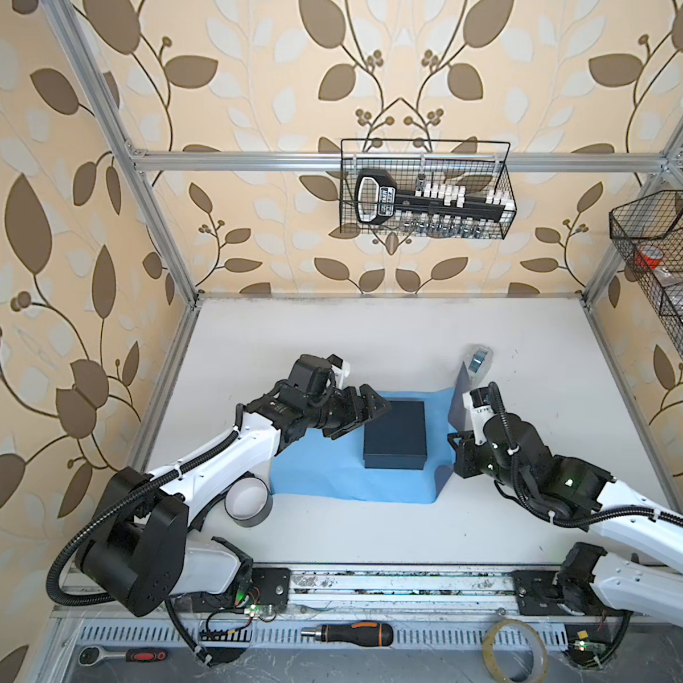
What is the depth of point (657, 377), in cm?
99.6
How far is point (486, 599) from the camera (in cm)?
75.5
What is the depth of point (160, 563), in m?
0.42
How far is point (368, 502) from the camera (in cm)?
86.7
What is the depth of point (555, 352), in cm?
110.3
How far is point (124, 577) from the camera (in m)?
0.42
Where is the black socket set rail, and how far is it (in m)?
(451, 206), 0.830 m
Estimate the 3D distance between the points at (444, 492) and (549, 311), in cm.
62.9
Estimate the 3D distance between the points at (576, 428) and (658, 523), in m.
0.49
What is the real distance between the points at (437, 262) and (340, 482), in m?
0.65
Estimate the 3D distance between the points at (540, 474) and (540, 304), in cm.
74.7
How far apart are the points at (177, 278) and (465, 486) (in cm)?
94.4
